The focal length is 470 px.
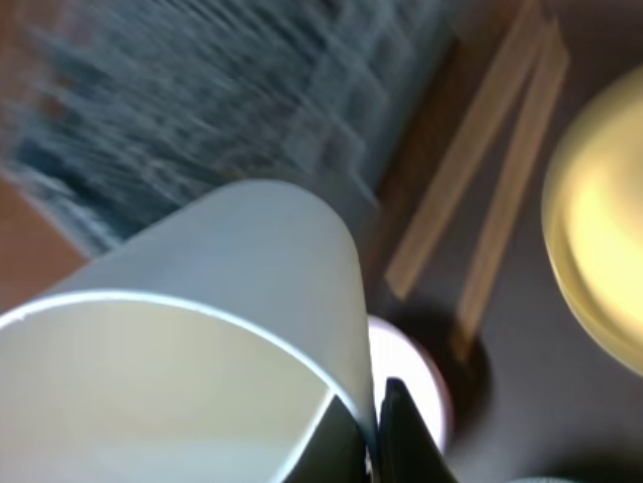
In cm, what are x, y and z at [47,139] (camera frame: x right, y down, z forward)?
(-36.9, -13.8, 67.6)

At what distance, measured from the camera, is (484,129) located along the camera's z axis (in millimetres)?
347

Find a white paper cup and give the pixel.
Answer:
[181,321]

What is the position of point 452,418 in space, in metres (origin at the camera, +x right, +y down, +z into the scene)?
(0.093, 0.124, 0.324)

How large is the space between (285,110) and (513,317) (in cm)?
27.8

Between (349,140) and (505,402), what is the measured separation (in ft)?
0.701

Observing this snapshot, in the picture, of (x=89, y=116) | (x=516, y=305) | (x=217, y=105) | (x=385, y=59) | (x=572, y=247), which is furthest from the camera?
(x=89, y=116)

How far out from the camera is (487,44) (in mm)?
356

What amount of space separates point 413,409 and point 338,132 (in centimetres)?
28.1

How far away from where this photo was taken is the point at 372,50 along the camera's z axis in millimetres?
330

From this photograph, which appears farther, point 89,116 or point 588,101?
point 89,116

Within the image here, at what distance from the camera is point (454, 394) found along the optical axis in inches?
12.96

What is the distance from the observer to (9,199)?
32.12 inches

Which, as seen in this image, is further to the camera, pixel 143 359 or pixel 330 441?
pixel 143 359

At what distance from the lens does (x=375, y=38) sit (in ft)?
1.075

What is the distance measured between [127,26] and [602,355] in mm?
635

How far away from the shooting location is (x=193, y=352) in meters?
0.134

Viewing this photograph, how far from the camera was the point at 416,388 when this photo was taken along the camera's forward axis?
0.305m
